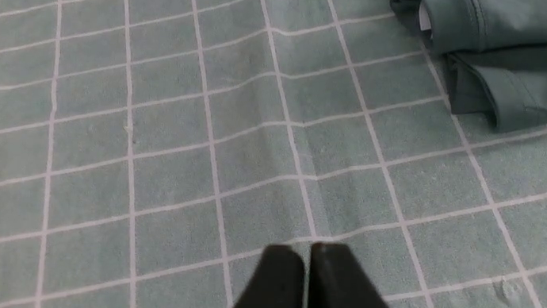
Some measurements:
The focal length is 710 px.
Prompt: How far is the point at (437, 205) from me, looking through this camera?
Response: 37 cm from the camera.

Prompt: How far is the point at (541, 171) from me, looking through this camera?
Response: 38 cm from the camera.

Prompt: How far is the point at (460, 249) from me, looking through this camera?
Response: 35 cm from the camera.

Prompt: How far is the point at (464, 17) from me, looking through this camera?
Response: 39 cm from the camera.

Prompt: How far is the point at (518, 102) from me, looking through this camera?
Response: 38 cm from the camera.

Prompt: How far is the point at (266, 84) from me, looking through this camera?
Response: 43 cm from the camera.

